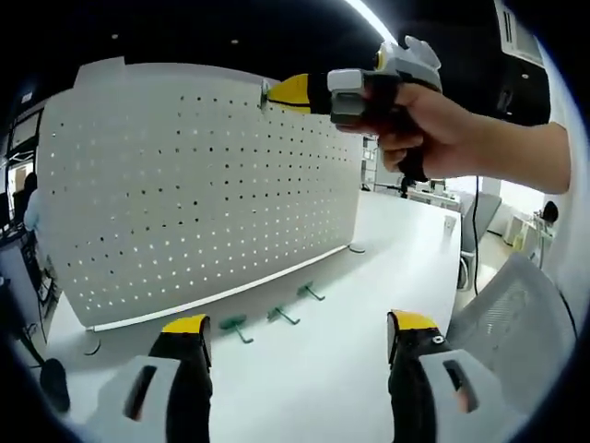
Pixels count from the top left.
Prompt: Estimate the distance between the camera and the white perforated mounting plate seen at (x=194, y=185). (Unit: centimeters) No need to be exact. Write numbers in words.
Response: twenty-five centimetres

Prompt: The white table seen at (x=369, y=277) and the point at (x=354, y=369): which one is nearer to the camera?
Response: the point at (x=354, y=369)

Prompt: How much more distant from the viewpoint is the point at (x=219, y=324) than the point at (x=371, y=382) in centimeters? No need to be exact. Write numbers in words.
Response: eight centimetres

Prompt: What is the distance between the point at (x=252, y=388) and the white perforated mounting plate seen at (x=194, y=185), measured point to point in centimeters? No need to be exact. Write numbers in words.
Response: twenty-eight centimetres

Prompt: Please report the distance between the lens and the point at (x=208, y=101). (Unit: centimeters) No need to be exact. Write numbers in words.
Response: twenty-two centimetres

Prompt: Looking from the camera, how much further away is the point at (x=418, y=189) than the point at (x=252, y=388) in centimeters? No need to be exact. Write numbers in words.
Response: three hundred eleven centimetres

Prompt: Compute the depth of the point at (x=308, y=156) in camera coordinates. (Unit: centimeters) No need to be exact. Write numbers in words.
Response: thirty-eight centimetres

